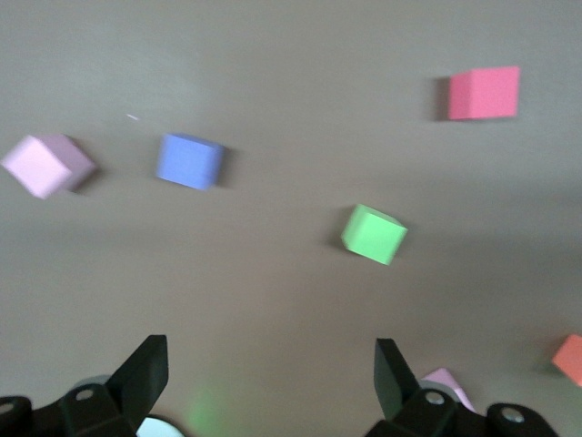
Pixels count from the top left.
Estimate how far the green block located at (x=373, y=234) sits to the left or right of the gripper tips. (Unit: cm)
right: 12.2 cm
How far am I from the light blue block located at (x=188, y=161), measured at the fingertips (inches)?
around 13.8 in
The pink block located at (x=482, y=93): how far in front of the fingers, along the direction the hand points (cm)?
around 30.6 cm
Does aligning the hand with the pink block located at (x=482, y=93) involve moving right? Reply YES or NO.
YES
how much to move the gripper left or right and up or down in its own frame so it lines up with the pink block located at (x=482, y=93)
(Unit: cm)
right: 25.3 cm / up: 20.3 cm
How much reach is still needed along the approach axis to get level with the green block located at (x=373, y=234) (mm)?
around 337 mm
